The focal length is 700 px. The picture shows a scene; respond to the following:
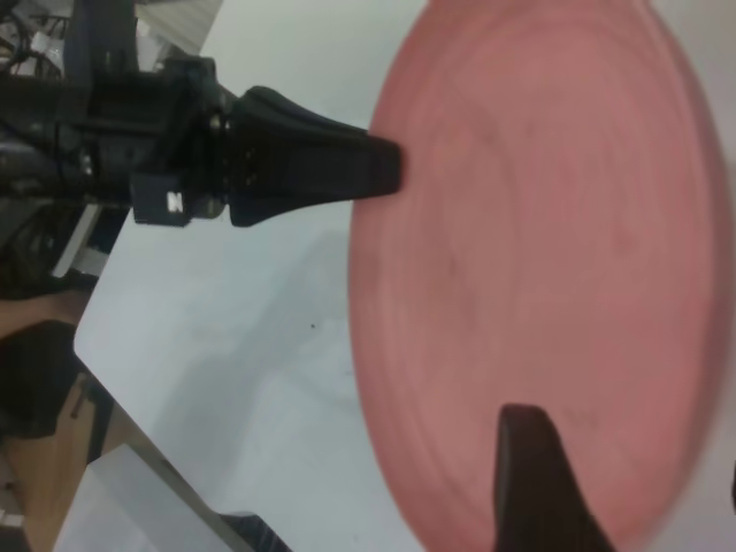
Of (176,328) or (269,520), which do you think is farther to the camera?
(176,328)

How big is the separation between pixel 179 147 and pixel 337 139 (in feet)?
0.223

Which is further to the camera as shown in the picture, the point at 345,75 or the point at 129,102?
the point at 345,75

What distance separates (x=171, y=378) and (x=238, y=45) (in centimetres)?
38.4

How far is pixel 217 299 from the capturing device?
638 millimetres

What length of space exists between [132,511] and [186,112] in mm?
442

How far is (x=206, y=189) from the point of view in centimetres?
31.1

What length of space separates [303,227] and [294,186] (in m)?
0.263

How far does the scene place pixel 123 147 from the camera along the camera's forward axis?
292mm

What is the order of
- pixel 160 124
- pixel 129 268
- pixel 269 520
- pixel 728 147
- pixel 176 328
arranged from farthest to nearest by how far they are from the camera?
pixel 129 268
pixel 176 328
pixel 269 520
pixel 728 147
pixel 160 124

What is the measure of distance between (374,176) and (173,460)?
38.4 centimetres

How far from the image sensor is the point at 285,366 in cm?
53.4

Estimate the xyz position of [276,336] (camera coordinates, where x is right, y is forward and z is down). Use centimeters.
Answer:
(-6.8, 55.5, 4.3)

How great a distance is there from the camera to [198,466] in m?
0.571

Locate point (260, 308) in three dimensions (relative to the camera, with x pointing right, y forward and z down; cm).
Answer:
(-8.5, 58.5, 2.3)

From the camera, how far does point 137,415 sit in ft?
2.204

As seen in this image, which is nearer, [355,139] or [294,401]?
[355,139]

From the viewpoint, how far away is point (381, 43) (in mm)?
590

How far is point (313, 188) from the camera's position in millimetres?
319

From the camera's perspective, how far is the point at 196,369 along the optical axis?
2.046ft

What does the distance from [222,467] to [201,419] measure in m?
0.058

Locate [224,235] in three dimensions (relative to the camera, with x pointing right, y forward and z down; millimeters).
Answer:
(-131, 667, -45)

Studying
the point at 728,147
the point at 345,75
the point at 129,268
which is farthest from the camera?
the point at 129,268
